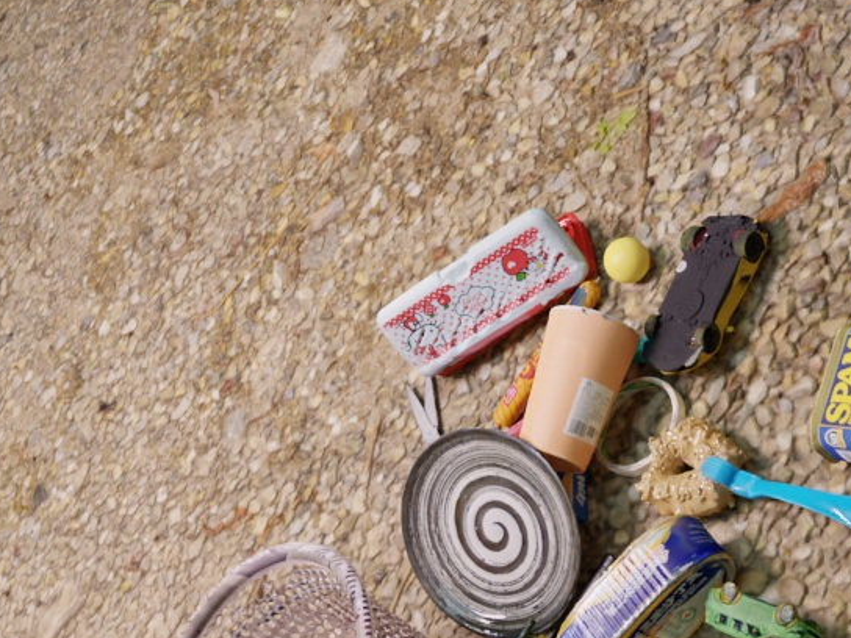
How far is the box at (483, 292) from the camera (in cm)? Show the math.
Edges: (395, 350), (570, 232)
Physical size ≈ 19.3 cm
Size in pixels = √((570 - 395)² + (350 - 232)²) = 211 px
Focal length ≈ 1440 px
Distance = focal length · physical size / size in pixels = 1440 · 19.3 / 211 = 131.7 cm
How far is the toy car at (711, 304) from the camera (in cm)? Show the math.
Edges: (737, 215), (670, 373)
Physical size ≈ 14.2 cm
Size in pixels = √((737 - 670)² + (373 - 215)²) = 172 px
Distance = focal length · physical size / size in pixels = 1440 · 14.2 / 172 = 118.9 cm
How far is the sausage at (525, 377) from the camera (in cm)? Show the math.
Edges: (598, 278), (498, 427)
Physical size ≈ 16.0 cm
Size in pixels = √((598 - 498)² + (427 - 278)²) = 179 px
Distance = focal length · physical size / size in pixels = 1440 · 16.0 / 179 = 128.7 cm
